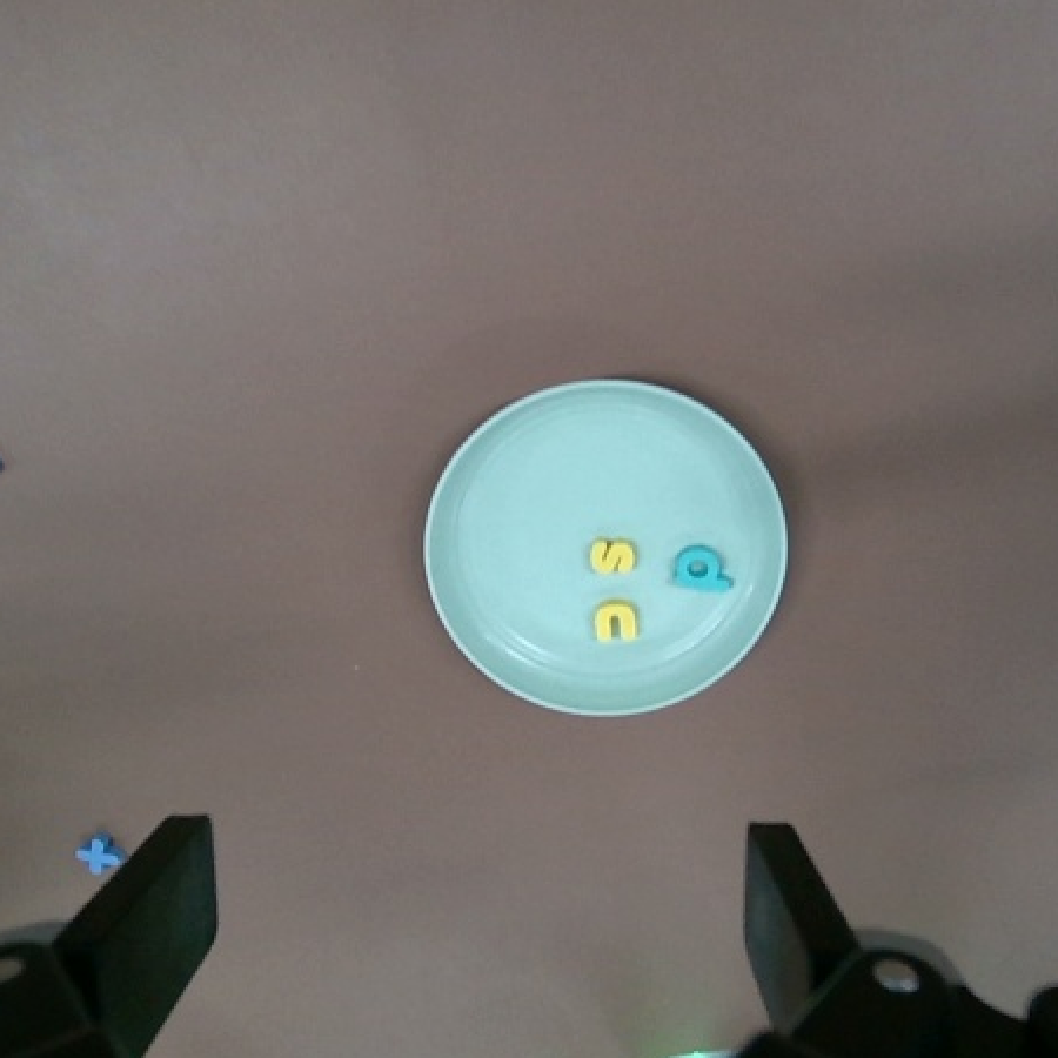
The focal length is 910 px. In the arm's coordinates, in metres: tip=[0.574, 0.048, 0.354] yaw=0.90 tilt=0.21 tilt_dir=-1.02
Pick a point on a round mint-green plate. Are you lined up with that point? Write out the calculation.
Round mint-green plate: pixel (581, 461)
Spot straight below the gripper: (568, 423)
Gap right in the picture: about 0.007 m
Gap up in the picture: about -0.022 m
Picture right, in the arm's axes = (cos(yaw), sin(yaw)) = (cos(0.90), sin(0.90)) = (0.622, 0.783)
Picture up, in the arm's axes = (-sin(yaw), cos(yaw)) = (-0.783, 0.622)
Move = gap right * picture right + gap up * picture up = 0.007 * (0.622, 0.783) + (-0.022) * (-0.783, 0.622) = (0.022, -0.008) m
New position = tip + move = (0.574, 0.048) + (0.022, -0.008) = (0.596, 0.040) m
Distance to move = sqrt(0.022^2 + (-0.008)^2) = 0.023 m
Lined up (within 0.02 m)? 0.023 >= 0.02, so no
